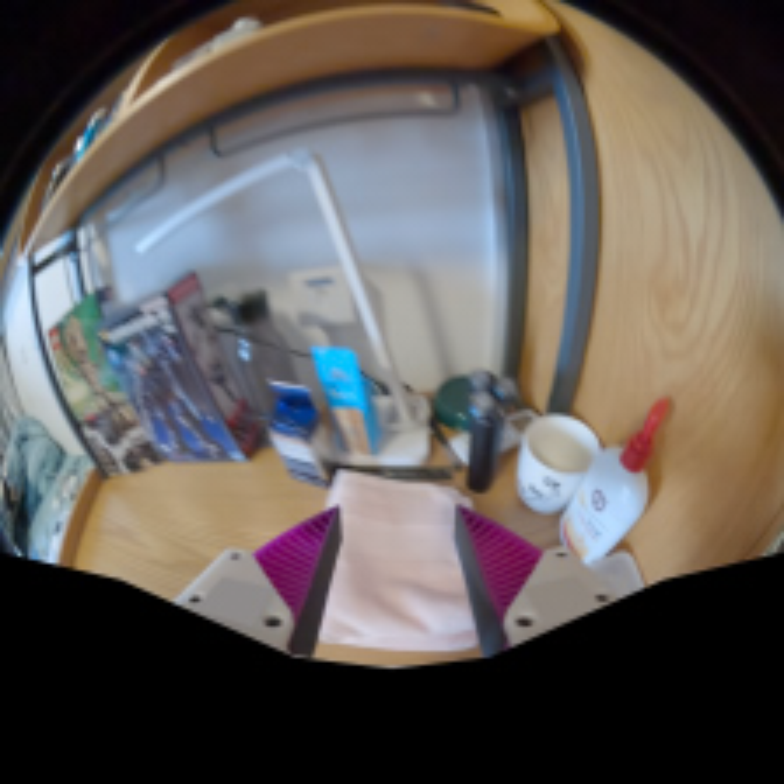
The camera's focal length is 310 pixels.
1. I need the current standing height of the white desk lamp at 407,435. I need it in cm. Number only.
40.8
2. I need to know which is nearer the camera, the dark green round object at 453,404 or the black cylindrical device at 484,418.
black cylindrical device
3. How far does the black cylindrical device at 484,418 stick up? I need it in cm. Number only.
15.2
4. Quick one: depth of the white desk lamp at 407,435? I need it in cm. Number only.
44.2
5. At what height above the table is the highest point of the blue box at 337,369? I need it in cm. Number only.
18.3
